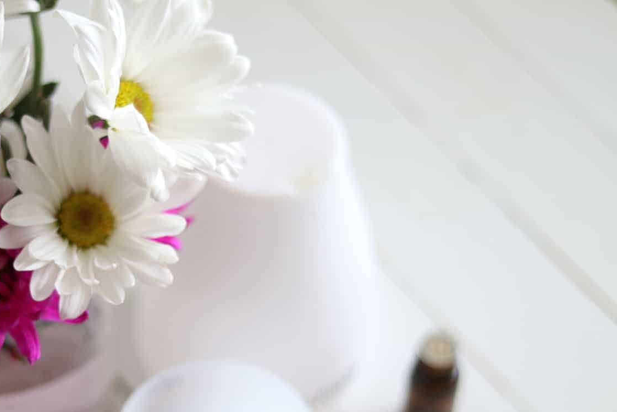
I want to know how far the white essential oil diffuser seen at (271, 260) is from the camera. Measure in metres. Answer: 0.644m
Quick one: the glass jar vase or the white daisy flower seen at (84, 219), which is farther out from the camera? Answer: The glass jar vase
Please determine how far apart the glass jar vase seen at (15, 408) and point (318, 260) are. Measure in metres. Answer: 0.135m
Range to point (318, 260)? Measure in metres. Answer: 0.652m
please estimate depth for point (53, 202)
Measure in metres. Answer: 0.520m
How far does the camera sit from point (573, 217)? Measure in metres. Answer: 0.772m
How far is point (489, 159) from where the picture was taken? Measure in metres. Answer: 0.796m
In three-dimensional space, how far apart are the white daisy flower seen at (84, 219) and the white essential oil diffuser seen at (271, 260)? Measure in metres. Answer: 0.143m
